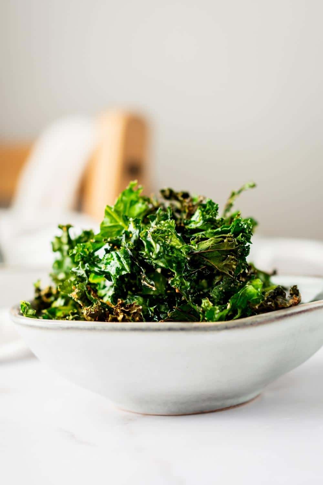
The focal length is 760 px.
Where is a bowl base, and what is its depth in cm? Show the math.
Position in the image: (192, 413)
Edges: (118, 409), (259, 395)
Span in pixels = √((259 - 118)² + (409 - 395)²) = 142 px
Real span ≈ 7.8 cm
Depth = focal length × real span / span in pixels = 760 × 7.8 / 142 = 41.7 cm
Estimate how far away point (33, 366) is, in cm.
50.4
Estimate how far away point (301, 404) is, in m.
0.419
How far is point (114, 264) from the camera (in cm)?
39.3
